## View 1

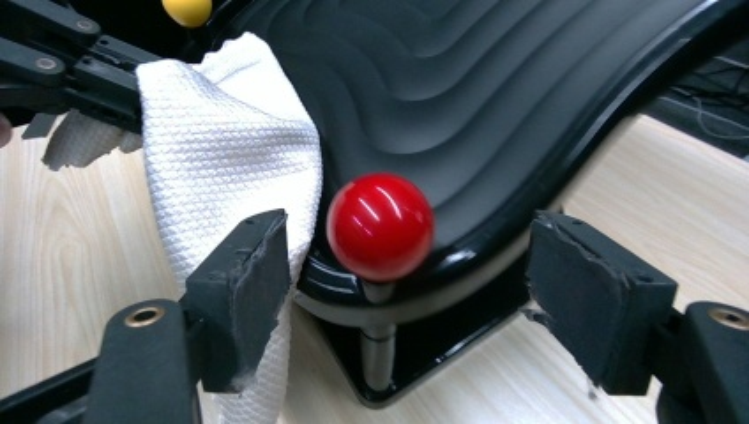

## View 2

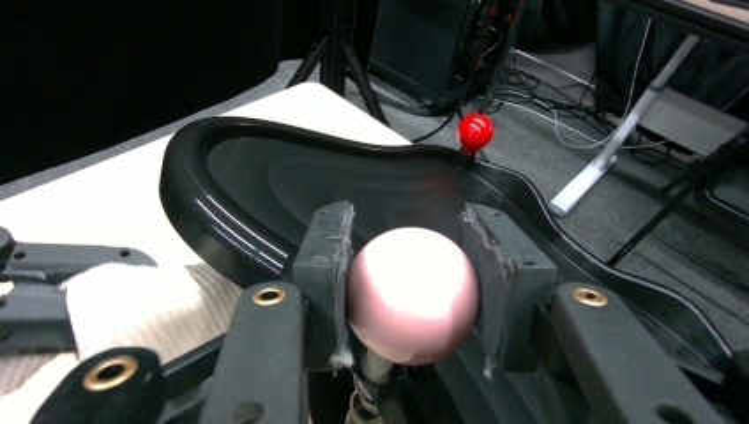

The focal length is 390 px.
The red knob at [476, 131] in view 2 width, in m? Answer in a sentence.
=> I'd estimate 0.029 meters.
